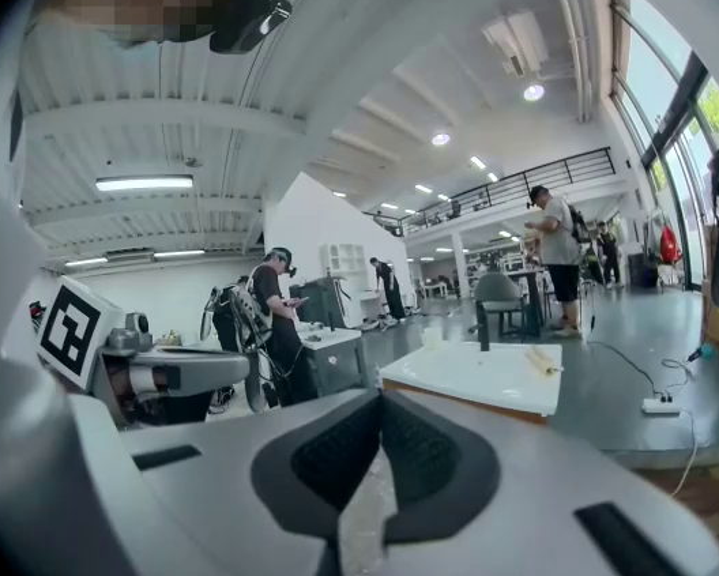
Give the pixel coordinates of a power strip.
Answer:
[662,405]

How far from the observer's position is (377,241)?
535.1cm

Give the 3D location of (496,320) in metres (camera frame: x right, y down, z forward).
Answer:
(2.126, 0.519, 2.757)

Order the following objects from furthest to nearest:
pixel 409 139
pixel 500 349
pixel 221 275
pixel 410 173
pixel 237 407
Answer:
pixel 410 173 → pixel 409 139 → pixel 221 275 → pixel 237 407 → pixel 500 349

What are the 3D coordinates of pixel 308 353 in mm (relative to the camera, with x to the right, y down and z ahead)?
(-374, 469, 1442)

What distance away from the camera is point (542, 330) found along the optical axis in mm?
1855

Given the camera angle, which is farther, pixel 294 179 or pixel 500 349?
pixel 294 179

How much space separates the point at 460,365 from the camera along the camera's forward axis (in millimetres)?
685

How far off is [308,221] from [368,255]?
66.27 inches

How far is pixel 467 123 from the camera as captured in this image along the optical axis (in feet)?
17.391

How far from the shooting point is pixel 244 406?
1.930m

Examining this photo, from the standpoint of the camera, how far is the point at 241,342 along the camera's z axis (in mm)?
1431

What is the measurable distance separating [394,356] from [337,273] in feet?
8.167

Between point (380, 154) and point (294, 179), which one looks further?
point (380, 154)

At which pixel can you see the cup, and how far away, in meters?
(433,337), 0.912 meters

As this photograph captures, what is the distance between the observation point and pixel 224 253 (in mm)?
5143

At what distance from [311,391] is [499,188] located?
25.091 feet

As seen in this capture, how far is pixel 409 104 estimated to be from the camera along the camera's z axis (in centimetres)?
492.2

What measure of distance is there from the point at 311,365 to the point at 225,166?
2.673 meters
